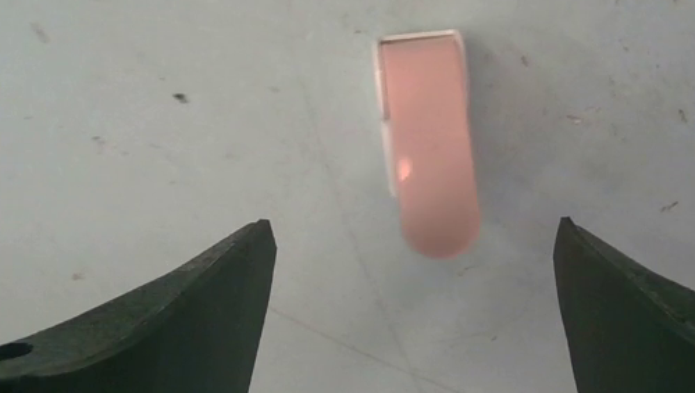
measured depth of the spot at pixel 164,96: 20.5 centimetres
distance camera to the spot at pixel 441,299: 24.2 centimetres
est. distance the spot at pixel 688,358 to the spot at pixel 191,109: 17.3 centimetres
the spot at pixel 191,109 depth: 20.7 centimetres
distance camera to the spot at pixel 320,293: 24.2 centimetres
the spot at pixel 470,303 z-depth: 24.2 centimetres
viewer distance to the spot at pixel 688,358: 7.2 centimetres
